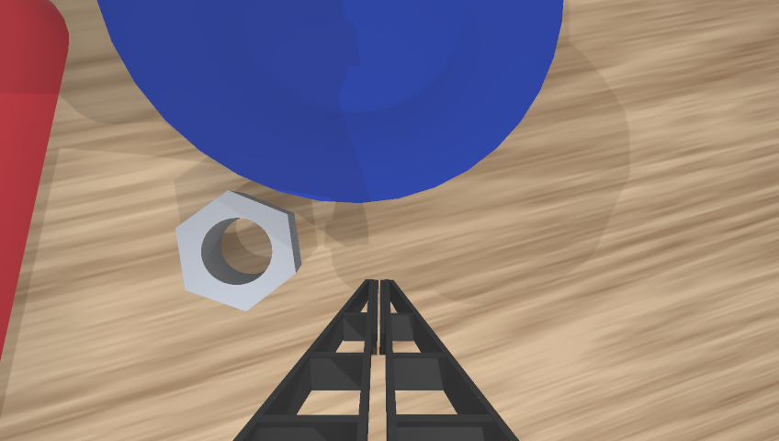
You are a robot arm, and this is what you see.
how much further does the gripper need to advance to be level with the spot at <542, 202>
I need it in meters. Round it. 0.04
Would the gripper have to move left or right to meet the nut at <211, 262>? left
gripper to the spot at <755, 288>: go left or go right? right
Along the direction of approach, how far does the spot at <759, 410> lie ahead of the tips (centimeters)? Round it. 3
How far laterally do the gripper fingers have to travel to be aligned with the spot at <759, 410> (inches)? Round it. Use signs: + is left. -8
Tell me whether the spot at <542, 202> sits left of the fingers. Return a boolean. False
